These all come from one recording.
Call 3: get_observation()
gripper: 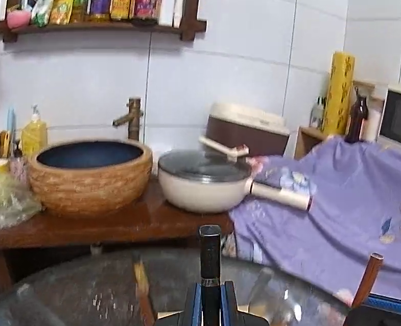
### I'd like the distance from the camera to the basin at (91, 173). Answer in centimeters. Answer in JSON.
{"value_cm": 75.0}

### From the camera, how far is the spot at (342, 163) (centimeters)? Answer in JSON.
{"value_cm": 107.4}

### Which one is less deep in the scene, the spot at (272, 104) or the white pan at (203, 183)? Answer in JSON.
{"value": "white pan at (203, 183)"}

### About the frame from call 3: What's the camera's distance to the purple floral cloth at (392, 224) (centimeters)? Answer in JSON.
{"value_cm": 80.2}

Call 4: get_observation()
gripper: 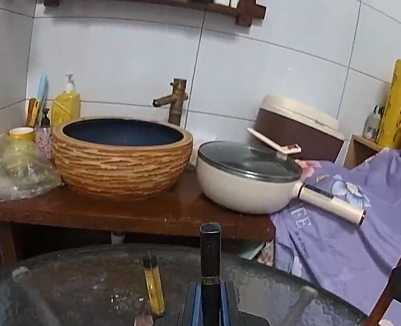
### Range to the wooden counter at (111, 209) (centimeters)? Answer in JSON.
{"value_cm": 70.0}

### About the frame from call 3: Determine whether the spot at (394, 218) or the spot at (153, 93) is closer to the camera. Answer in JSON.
{"value": "spot at (394, 218)"}

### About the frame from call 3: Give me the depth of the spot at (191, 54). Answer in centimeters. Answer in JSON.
{"value_cm": 116.7}

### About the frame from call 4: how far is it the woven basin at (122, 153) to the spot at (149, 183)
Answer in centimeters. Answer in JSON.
{"value_cm": 10.8}

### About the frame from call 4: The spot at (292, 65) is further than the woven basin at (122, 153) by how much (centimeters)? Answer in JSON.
{"value_cm": 43.0}

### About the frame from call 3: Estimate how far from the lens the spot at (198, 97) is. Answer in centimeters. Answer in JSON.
{"value_cm": 122.6}

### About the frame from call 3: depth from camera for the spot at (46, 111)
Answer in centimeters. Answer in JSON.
{"value_cm": 106.3}

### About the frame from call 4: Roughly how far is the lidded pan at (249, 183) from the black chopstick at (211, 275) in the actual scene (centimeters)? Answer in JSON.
{"value_cm": 61.6}

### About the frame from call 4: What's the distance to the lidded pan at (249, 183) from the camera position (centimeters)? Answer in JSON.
{"value_cm": 71.9}

